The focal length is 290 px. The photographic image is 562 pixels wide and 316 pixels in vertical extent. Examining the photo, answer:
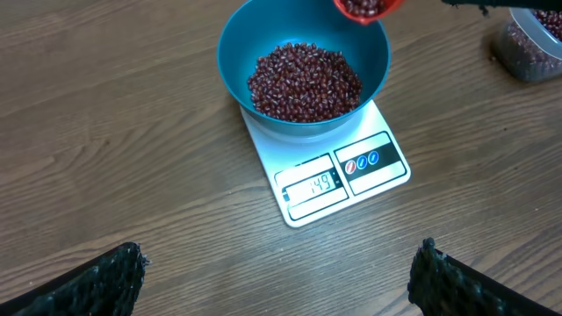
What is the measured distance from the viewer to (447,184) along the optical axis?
12.94 inches

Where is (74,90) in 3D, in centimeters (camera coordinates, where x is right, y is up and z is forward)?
(-28.9, 9.4, 39.2)

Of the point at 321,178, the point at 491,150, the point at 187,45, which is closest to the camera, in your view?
the point at 321,178

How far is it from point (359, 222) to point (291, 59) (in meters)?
0.203

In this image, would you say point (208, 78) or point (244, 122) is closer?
point (244, 122)

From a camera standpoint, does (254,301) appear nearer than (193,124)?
Yes

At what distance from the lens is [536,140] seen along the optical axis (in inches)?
13.56

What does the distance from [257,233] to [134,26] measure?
0.363 metres

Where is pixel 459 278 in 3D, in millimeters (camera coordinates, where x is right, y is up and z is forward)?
(47, -32, 74)

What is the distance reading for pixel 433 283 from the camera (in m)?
0.087

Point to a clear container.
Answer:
(527, 48)

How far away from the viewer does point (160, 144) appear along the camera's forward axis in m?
0.359

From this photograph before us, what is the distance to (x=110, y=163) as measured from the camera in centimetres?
35.2

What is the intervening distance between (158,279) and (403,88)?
374 millimetres

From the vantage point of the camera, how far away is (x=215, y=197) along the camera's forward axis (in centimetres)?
33.2

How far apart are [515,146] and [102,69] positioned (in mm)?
555

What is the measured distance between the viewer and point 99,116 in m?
0.376

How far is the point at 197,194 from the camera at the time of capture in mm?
334
